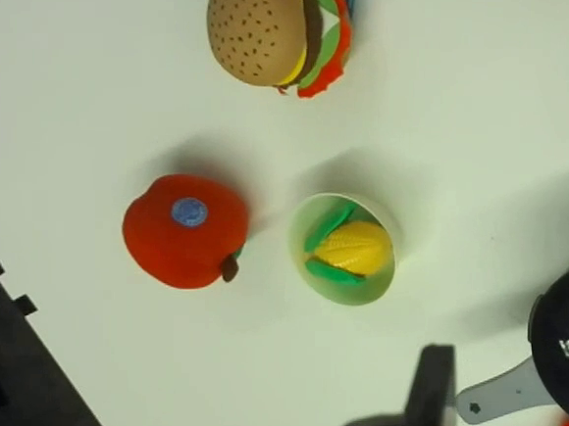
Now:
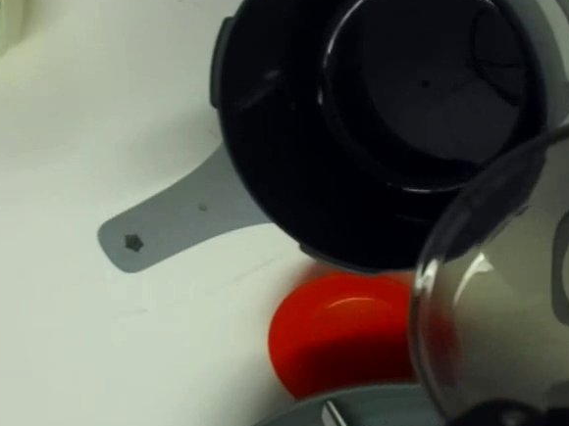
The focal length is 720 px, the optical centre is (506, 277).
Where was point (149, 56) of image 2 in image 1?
[474, 268]
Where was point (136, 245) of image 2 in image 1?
[476, 409]
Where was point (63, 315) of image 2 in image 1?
hidden
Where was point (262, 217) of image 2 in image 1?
[553, 402]
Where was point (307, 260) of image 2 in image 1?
out of view
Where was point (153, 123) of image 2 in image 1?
[475, 308]
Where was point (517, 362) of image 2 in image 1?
out of view
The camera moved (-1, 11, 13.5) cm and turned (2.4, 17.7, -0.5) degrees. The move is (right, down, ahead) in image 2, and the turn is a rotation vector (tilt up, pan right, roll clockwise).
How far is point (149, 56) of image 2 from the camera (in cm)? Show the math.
Match in image 1: (474, 268)
Lens distortion: small
Without the rotation = (474, 268) rotated by (-2.4, -17.7, 0.5) degrees = (240, 297)
Shift in y = 297 − 56 = 241 px
Pixels from centre = 297 − 277 = 20 px
Depth = (focal length × move down − pixels from centre × move ahead) / shift = (720 × 11 − 20 × 13.5) / 241 = (7920 − 270) / 241 = 7650 / 241 = 31.7 cm
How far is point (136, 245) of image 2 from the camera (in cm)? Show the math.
Match in image 1: (476, 409)
Lens distortion: small
Without the rotation = (476, 409) rotated by (-2.4, -17.7, 0.5) degrees = (240, 449)
Shift in y = 449 − 245 = 204 px
Pixels from centre = 449 − 277 = 172 px
Depth = (focal length × move down − pixels from centre × move ahead) / shift = (720 × 11 − 172 × 13.5) / 204 = (7920 − 2322) / 204 = 5598 / 204 = 27.4 cm
